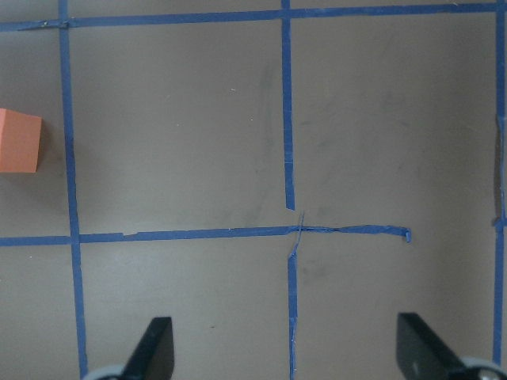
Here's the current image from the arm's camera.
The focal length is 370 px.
<question>right shift needed to reach the orange block?</question>
<answer>nope</answer>
<question>How should the TCP move vertically in its camera image, up or down, to point straight at the orange block?</question>
<answer>Up, in the image.</answer>
